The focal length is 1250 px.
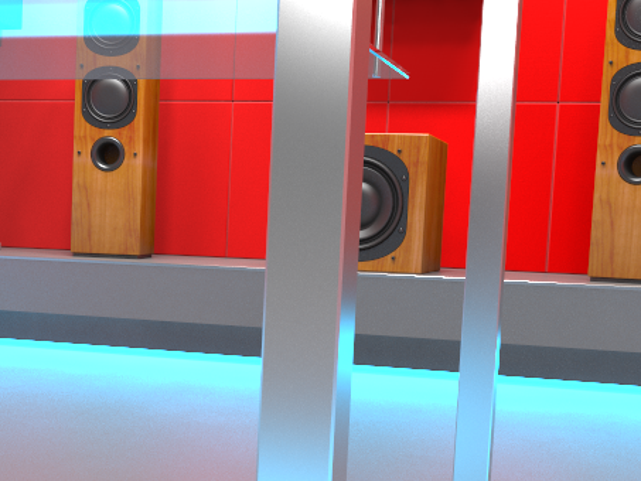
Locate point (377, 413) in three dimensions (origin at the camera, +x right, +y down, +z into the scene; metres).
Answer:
(0.11, 0.34, 2.50)

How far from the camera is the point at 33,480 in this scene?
1.69m

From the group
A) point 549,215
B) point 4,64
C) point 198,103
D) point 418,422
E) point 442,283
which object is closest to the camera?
point 4,64

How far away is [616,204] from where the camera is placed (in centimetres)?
330

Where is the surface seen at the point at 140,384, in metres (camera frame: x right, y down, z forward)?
(-0.40, 0.32, 2.76)

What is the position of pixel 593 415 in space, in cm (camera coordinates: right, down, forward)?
(56, 36, 264)

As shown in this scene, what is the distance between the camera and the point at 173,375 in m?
2.94

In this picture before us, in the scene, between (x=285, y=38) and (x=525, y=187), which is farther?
(x=525, y=187)

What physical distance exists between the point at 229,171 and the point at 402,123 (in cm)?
57

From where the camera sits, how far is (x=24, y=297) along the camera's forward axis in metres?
3.39

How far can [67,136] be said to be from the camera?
4.21 meters

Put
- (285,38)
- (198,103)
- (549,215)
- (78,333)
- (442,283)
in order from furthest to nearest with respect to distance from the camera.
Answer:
(198,103) → (549,215) → (78,333) → (442,283) → (285,38)

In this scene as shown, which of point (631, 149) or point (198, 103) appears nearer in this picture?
point (631, 149)

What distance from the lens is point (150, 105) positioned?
3673 millimetres

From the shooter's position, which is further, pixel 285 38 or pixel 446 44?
pixel 446 44

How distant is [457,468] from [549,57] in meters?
3.07

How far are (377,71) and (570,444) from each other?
149 cm

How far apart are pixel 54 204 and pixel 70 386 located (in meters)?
1.67

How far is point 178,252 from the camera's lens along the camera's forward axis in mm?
4119

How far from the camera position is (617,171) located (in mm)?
3301

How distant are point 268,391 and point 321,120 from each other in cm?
9

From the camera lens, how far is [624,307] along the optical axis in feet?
9.94

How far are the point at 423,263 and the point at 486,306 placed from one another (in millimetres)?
2442
